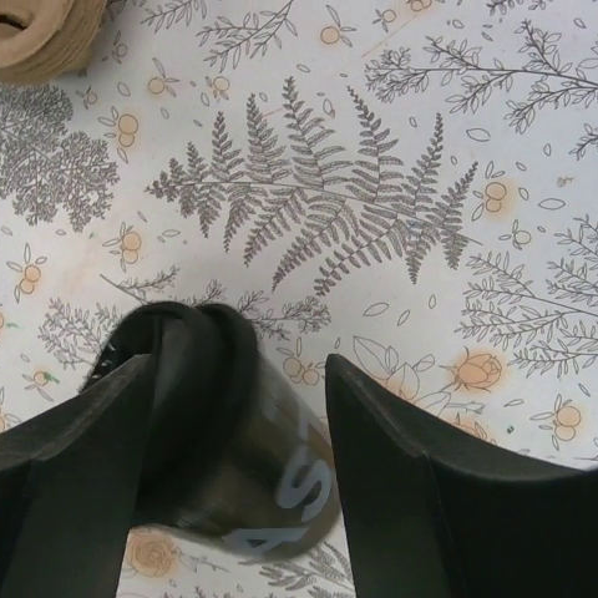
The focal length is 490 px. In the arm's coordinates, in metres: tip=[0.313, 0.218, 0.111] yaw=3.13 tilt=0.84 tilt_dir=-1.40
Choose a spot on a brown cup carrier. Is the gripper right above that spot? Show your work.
Brown cup carrier: pixel (21, 42)
Where the gripper would land: (279, 333)
Gap right in the image ≈ -0.092 m
Gap up in the image ≈ 0.119 m
Image right, in the arm's axes = (cos(yaw), sin(yaw)) = (cos(3.13), sin(3.13)) = (-1.000, 0.012)
Image up, in the arm's axes = (-sin(yaw), cos(yaw)) = (-0.012, -1.000)
Move = gap right · image right + gap up · image up = -0.092 · (-1.000, 0.012) + 0.119 · (-0.012, -1.000) = (0.091, -0.120) m
Goal = tip + move = (0.313, 0.218) + (0.091, -0.120) = (0.404, 0.098) m
Distance to move = √(0.091² + (-0.120)²) = 0.151 m
Lined up (within 0.02 m)? 0.151 ≥ 0.02, so no
